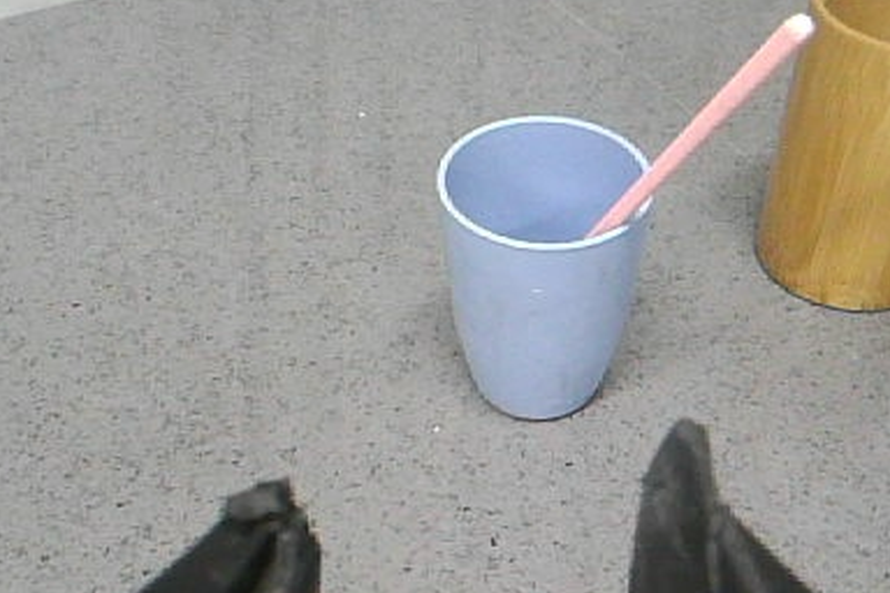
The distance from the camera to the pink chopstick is 13.5 inches.
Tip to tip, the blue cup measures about 4.7 inches.
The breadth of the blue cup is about 2.7 inches.
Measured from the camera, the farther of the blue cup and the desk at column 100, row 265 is the desk.
